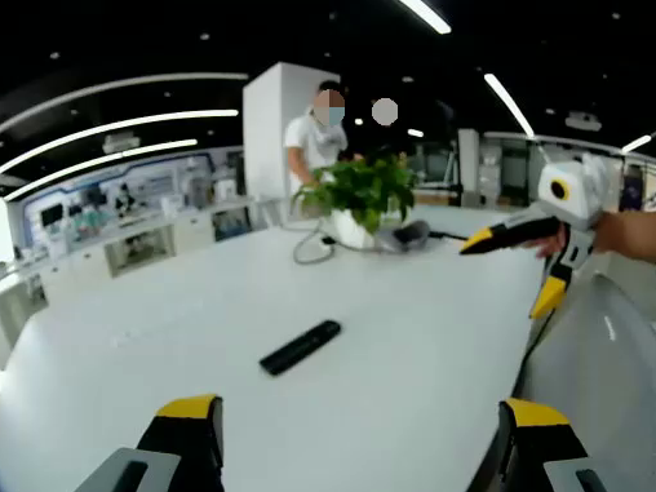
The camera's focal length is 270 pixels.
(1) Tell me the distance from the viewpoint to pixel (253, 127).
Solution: Approximately 3.344 metres.
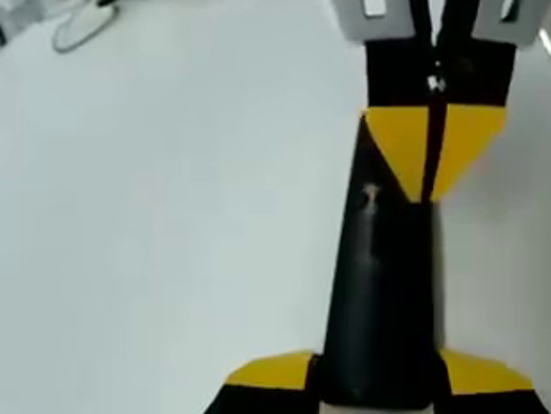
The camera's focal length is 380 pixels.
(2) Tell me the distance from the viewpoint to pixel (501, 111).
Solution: Approximately 0.110 metres.
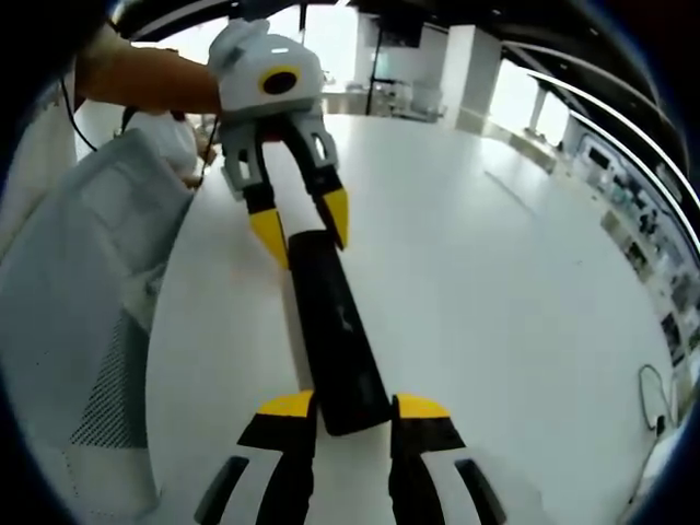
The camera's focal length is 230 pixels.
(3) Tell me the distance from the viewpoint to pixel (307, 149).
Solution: Approximately 0.163 metres.
